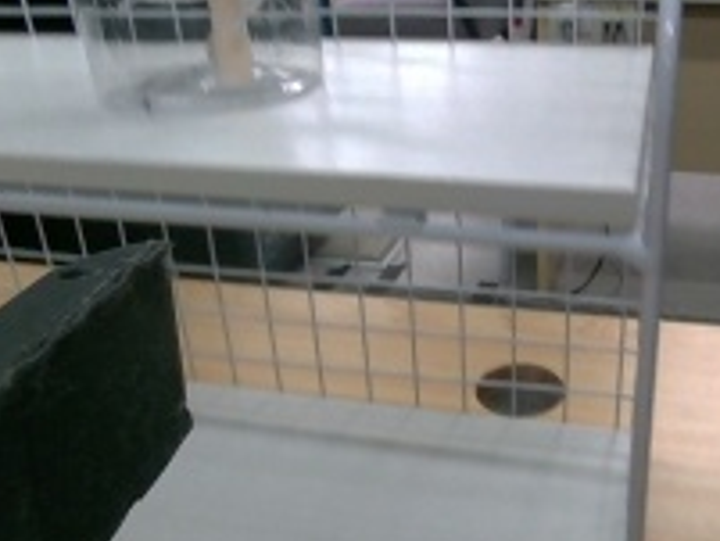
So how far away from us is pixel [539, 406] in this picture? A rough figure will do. Pixel [539, 406] lies at roughly 41 cm from the camera.
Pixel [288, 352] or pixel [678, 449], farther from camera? Seen from the camera, of pixel [288, 352] and pixel [678, 449] the further one is pixel [288, 352].
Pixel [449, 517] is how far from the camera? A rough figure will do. In this image, the depth of pixel [449, 517] is roughly 34 cm.
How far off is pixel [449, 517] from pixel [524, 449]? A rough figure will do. In the real scene, pixel [524, 449] and pixel [449, 517] are separated by 5 cm, point to point.
